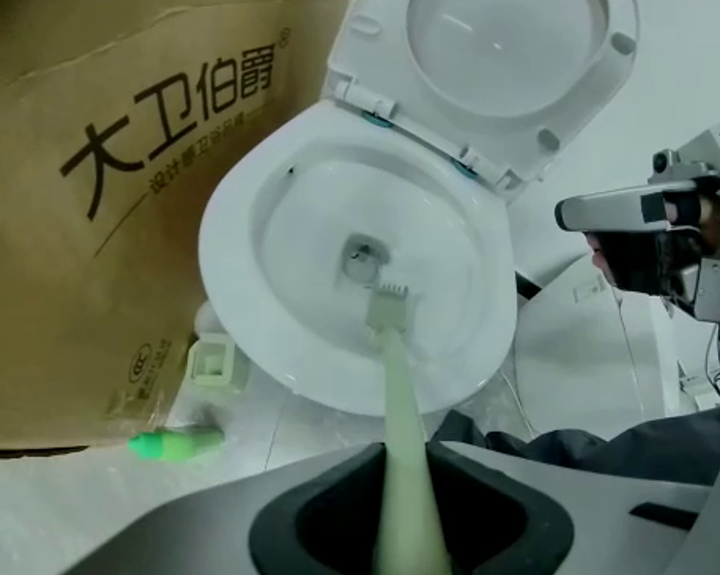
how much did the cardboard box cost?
Can't tell from a photo.

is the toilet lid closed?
No, the lid is up and the bowl is open.

depth from camera for the spot at pixel (547,178)
Approximately 52 cm

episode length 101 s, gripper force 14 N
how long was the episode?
101 s

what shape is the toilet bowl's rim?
It's a rounded oval.

